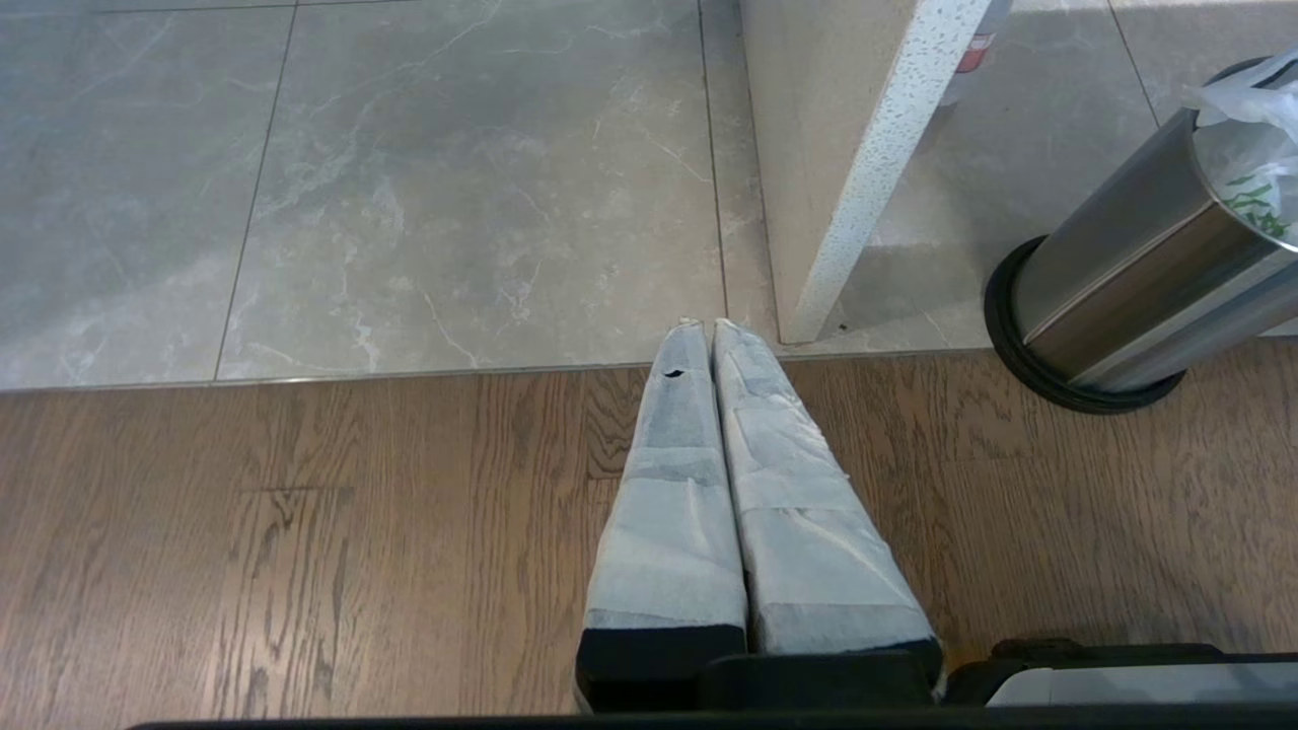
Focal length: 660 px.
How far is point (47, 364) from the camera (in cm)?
81.8
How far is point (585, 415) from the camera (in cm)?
78.2
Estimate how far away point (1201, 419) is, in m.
0.76
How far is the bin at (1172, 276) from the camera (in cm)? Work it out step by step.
True size ≈ 18.9 cm
Opposite edges: (1098, 189), (1231, 345)
Apparent size = √((1231 - 1098)² + (345 - 189)²) = 205 px
Depth = focal length × true size / apparent size = 660 × 18.9 / 205 = 60.8 cm
